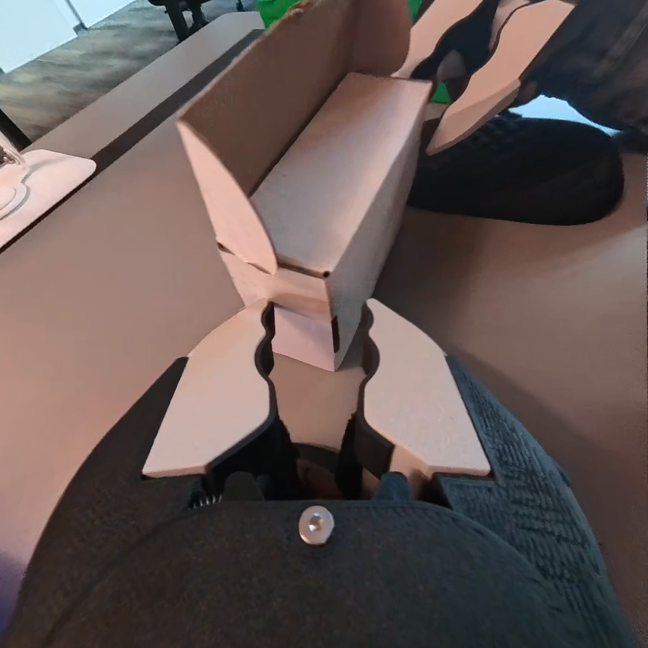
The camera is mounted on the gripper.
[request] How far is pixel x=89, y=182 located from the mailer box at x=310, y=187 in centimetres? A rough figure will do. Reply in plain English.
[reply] Close to 39 cm.
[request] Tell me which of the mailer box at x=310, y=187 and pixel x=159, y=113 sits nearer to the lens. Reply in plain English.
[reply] The mailer box at x=310, y=187, by the look of it.
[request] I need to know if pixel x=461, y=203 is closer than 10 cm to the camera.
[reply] no
